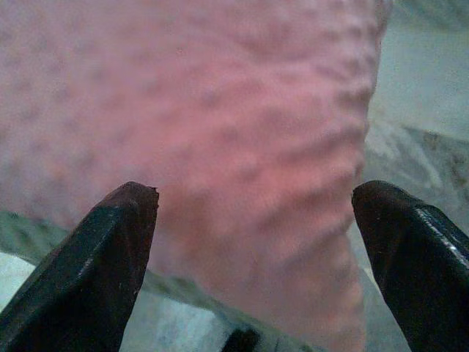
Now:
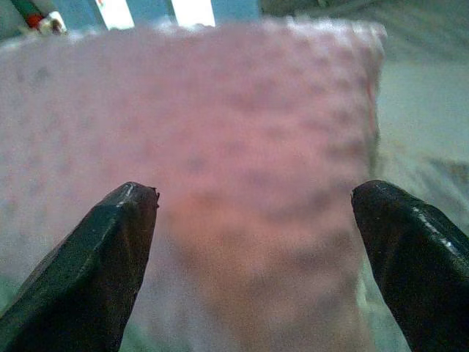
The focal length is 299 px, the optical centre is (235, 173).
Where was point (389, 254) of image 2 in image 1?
on the gripper
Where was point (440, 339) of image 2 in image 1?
on the gripper
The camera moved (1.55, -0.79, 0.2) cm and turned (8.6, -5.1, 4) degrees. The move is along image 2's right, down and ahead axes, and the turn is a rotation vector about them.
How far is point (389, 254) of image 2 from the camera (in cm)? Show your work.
In image 1: it moves with the camera, so can't triangulate
Depth ≈ 8.2 cm
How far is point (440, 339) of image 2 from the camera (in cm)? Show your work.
In image 1: it moves with the camera, so can't triangulate
Depth ≈ 6.5 cm
